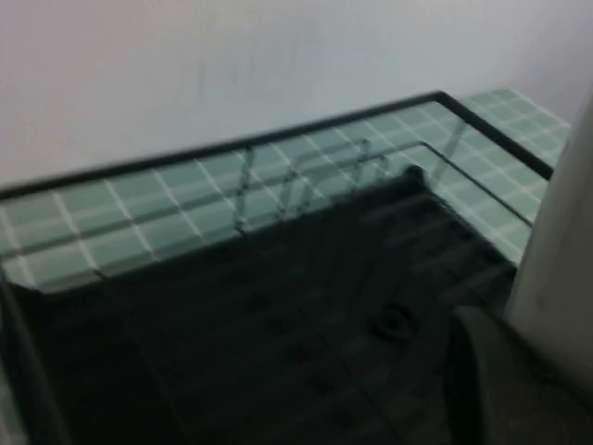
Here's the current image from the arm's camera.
**Question:** How far is the point at column 408, row 139 from me, looking through this camera?
a. 143 centimeters
b. 67 centimeters
c. 32 centimeters
**Answer:** b

**Question:** i need the depth for the point at column 438, row 193
a. 109 centimeters
b. 199 centimeters
c. 60 centimeters
d. 33 centimeters
**Answer:** c

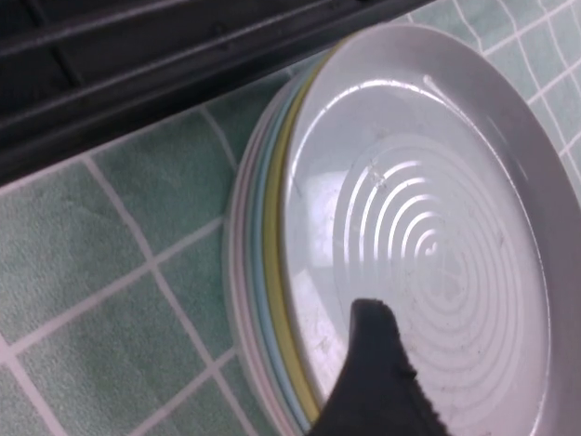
**Question:** How far is the point at column 512, row 225 from me, looking through this camera?
a. 26 centimeters
b. 14 centimeters
**Answer:** a

**Question:** i need the depth for the point at column 473, row 298
a. 23 centimeters
b. 38 centimeters
**Answer:** a

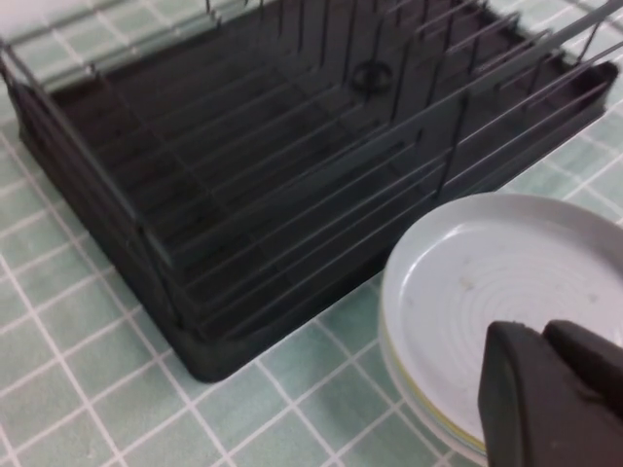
**Question:** How far is the point at column 218, row 260 from me, looking through this camera?
a. 28 centimeters
b. 40 centimeters
c. 20 centimeters
**Answer:** b

**Question:** i need the depth for the point at column 377, row 289
a. 62 centimeters
b. 39 centimeters
**Answer:** b

